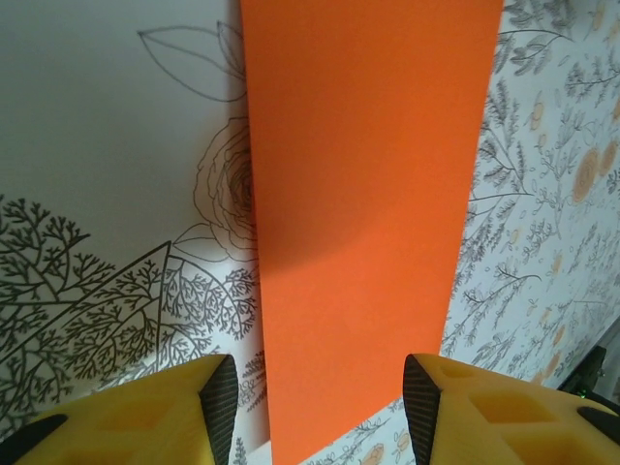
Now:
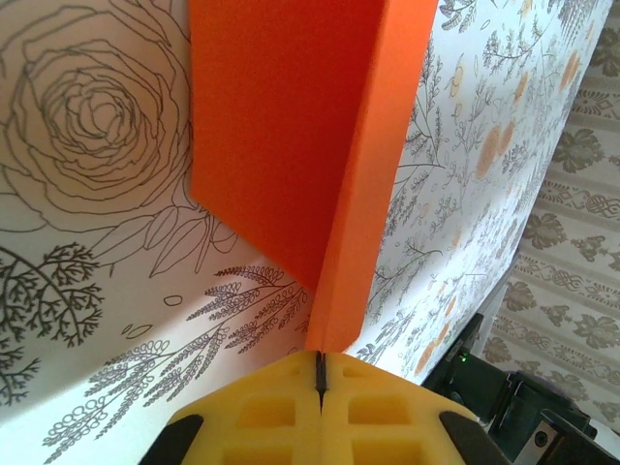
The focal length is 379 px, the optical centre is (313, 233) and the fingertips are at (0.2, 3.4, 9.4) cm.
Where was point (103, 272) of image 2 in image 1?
[256, 289]
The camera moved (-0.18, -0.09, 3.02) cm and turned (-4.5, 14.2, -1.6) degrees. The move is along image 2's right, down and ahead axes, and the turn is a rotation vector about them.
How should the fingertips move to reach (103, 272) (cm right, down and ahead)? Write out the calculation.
Same point in image 1: (256, 289)
Lens distortion: small
Without the rotation = (256, 289) rotated by (4.5, -14.2, 1.6) degrees = (154, 259)
Parallax in x = 154 - 103 = 51 px
Pixels from centre = 154 - 313 = -159 px
Depth = (focal length * move right - pixels from centre * move ahead) / parallax = (379 * (-0.18) - (-159) * 3.02) / 51 = (-68.22 - (-480.18)) / 51 = 411.96 / 51 = 8.1 cm
Right of the camera = (x - centre x) * depth / focal length = (103 - 313) * 8.1 / 379 = -4.5 cm
Down from the camera = (y - centre y) * depth / focal length = (272 - 233) * 8.1 / 379 = 0.8 cm
From the fingertips = (right, down, depth) - fingertips = (-4.5, 0.8, 8.1) - (0.2, 3.4, 9.4) = (-4.7, -2.6, -1.3) cm
If I closed now, would that point be between the fingertips? no
